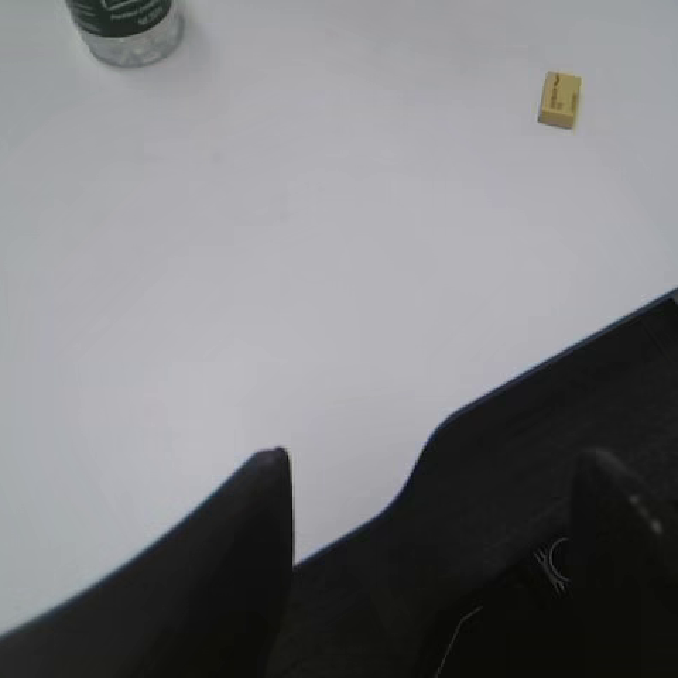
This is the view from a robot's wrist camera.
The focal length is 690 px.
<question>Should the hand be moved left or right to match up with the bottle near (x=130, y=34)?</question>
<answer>I'd say left.</answer>
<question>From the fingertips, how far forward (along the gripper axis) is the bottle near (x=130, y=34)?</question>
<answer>Roughly 325 mm.</answer>
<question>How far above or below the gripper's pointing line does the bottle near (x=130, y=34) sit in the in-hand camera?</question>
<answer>80 mm up in the tool frame.</answer>
